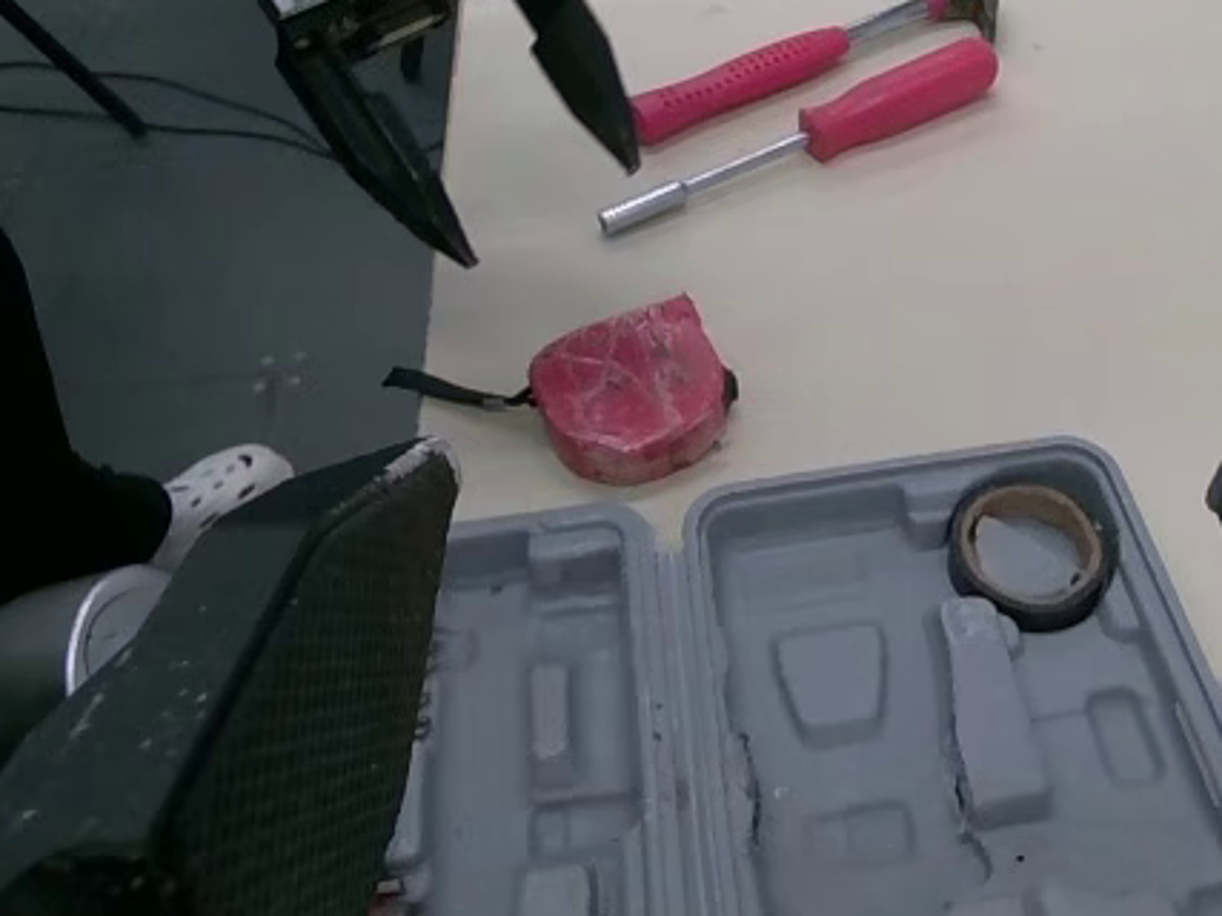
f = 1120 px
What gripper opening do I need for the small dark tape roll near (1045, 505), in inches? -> 1.7
